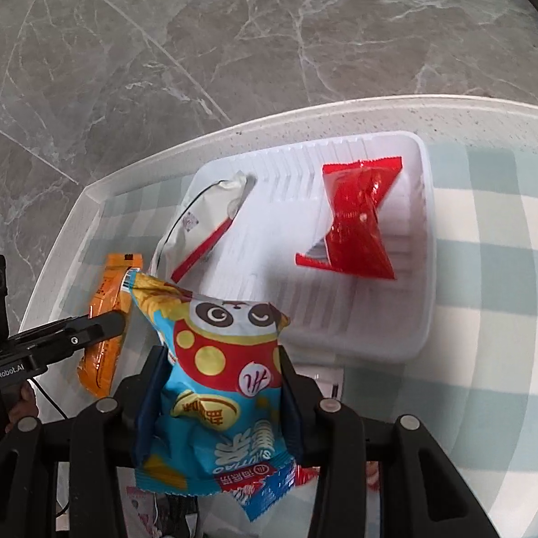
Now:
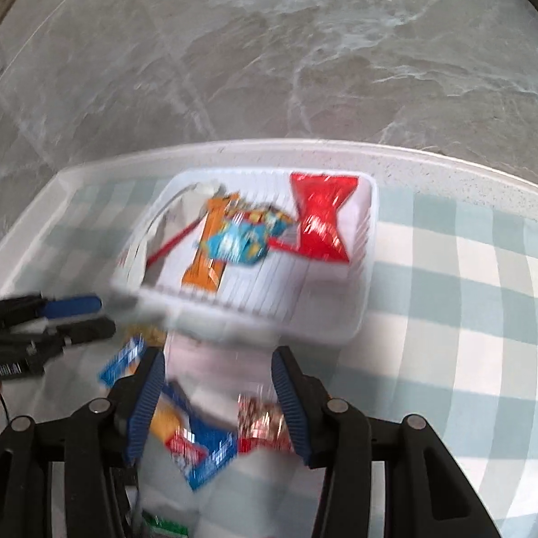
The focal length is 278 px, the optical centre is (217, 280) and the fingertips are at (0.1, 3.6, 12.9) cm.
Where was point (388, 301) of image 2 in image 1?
[458, 291]
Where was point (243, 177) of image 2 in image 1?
[272, 158]
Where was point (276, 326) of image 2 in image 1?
[330, 341]
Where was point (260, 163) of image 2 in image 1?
[286, 140]
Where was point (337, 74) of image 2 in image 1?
[345, 18]
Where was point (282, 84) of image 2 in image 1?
[285, 44]
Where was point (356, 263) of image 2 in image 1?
[417, 249]
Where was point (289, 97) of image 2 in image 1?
[298, 58]
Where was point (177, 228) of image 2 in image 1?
[204, 232]
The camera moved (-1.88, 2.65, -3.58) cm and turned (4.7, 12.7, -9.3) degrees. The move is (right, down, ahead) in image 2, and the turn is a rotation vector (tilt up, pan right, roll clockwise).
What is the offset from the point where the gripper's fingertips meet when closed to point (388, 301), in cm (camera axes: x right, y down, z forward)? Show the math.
Match in image 1: (458, 291)
Lens distortion: too large to triangulate
Depth ≈ 20.7 cm
Right of the camera ≈ 14.7 cm
Down from the camera ≈ 1.9 cm
From the fingertips = (right, down, depth) − fingertips = (14.7, 1.9, 20.7) − (0.1, 3.6, 12.9) = (14.6, -1.7, 7.8) cm
Would the fingertips close on that exact spot? no
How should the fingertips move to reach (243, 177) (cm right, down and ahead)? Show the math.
Match in image 1: (272, 158)
Lens distortion: too large to triangulate
Depth ≈ 33.4 cm
Right of the camera ≈ 3.3 cm
Down from the camera ≈ -13.0 cm
From the fingertips = (right, down, depth) − fingertips = (3.3, -13.0, 33.4) − (0.1, 3.6, 12.9) = (3.2, -16.6, 20.5) cm
Would the fingertips close on that exact spot? no
